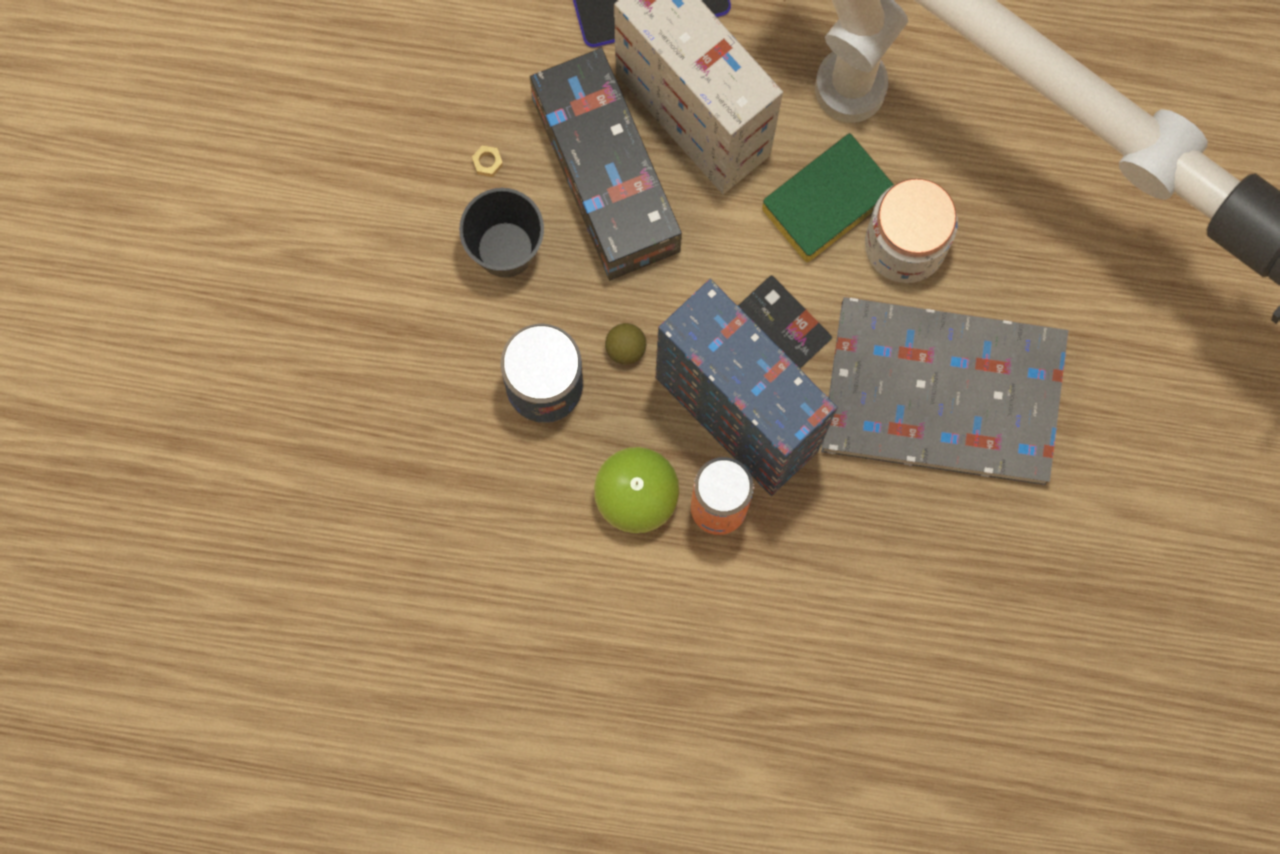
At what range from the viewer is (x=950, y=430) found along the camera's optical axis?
2.456 meters

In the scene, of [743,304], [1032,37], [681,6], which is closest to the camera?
[1032,37]

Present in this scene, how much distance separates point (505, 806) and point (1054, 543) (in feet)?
1.874

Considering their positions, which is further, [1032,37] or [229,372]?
[229,372]

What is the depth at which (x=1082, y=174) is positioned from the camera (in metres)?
2.526

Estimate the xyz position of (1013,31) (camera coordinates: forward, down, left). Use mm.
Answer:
(2179, -330, -312)

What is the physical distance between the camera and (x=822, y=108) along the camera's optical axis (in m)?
2.530

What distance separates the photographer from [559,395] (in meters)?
2.375

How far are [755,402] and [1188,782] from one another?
56.6cm

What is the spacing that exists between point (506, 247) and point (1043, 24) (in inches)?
22.43

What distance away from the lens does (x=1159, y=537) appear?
8.083ft

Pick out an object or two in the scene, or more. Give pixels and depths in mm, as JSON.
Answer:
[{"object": "sponge", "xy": [827, 197], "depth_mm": 2487}]

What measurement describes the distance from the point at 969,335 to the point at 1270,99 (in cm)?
38.7

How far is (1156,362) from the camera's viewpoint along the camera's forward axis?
249.3cm

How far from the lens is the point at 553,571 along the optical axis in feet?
8.054

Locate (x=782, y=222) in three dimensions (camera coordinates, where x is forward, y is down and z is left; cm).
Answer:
(248.2, -19.5, -13.6)

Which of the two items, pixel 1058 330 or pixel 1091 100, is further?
pixel 1058 330

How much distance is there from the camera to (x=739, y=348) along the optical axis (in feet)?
7.418
